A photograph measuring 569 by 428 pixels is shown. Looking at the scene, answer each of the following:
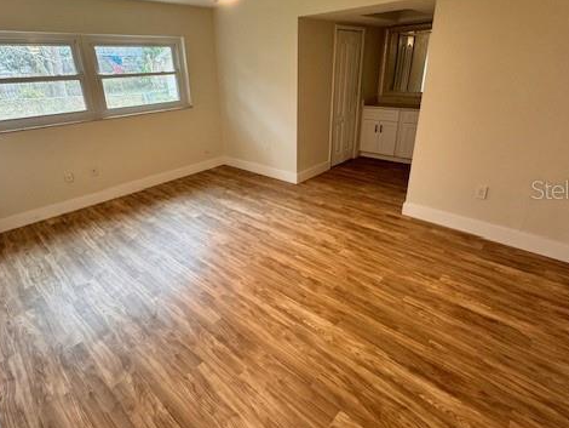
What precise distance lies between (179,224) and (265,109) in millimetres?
2060

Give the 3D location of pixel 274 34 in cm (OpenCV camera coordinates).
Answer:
(-14, -227, 373)

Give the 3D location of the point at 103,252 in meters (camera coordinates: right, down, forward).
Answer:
(-1.71, 0.35, 2.80)

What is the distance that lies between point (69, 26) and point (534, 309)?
4.89m

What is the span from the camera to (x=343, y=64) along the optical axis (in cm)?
442

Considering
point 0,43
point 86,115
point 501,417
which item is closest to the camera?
point 501,417

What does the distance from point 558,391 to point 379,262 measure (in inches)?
48.6

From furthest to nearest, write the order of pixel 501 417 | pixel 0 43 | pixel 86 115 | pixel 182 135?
1. pixel 182 135
2. pixel 86 115
3. pixel 0 43
4. pixel 501 417

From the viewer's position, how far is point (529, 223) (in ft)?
9.52

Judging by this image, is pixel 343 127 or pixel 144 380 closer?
pixel 144 380

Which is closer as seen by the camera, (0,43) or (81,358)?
(81,358)

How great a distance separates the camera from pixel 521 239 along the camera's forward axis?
9.77 ft

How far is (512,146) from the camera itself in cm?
275

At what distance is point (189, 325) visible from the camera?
82.4 inches

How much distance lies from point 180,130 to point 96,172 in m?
1.33

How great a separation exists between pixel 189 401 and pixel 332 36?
4.29 m

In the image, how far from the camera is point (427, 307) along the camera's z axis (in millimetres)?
2321

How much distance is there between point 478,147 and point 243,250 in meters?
2.32

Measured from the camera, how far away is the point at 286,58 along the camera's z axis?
376 cm

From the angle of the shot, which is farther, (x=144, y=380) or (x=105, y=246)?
(x=105, y=246)

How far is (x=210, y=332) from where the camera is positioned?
2.05m

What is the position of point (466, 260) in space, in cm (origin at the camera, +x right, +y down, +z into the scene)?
(153, 37, 283)

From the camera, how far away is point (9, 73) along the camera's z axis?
2.79 meters
